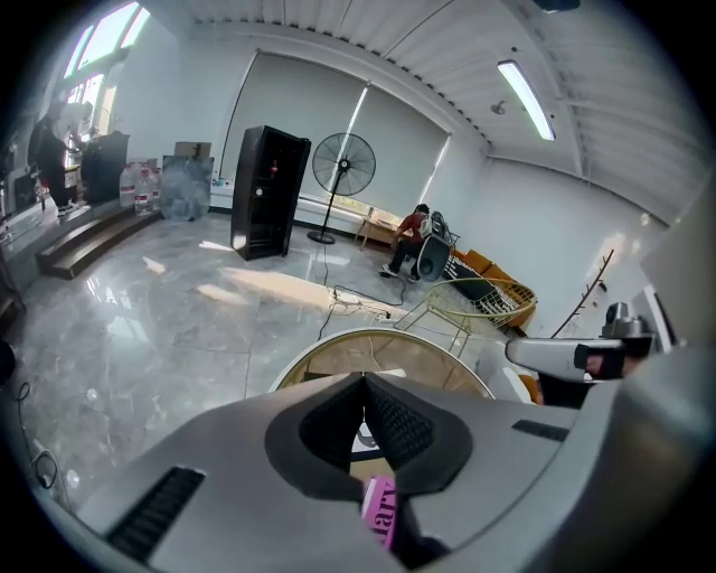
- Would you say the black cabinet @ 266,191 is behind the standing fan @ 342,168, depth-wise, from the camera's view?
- no
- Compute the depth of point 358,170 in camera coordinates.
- 1.90 m
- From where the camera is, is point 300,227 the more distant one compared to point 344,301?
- yes
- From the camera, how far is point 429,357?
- 0.48 m
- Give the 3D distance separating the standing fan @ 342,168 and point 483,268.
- 2.72 m
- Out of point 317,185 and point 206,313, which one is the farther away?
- point 317,185
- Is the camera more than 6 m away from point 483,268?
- no
